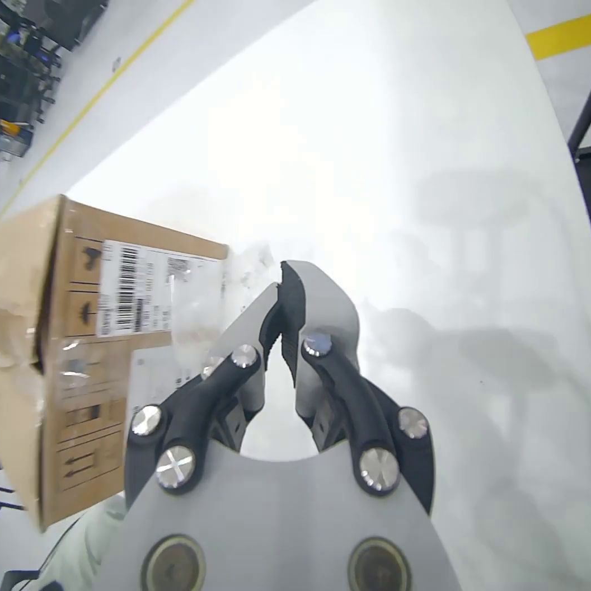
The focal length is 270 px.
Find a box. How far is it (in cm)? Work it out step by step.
Pixel: (72, 284)
Endpoints: (27, 510), (117, 215)
Apparent size = √((117 - 27)² + (510 - 215)²) = 308 px
Physical size ≈ 23.7 cm
Depth = focal length × physical size / apparent size = 270 × 23.7 / 308 = 20.8 cm
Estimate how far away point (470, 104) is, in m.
0.190
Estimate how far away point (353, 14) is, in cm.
25.4
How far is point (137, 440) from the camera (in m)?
0.064
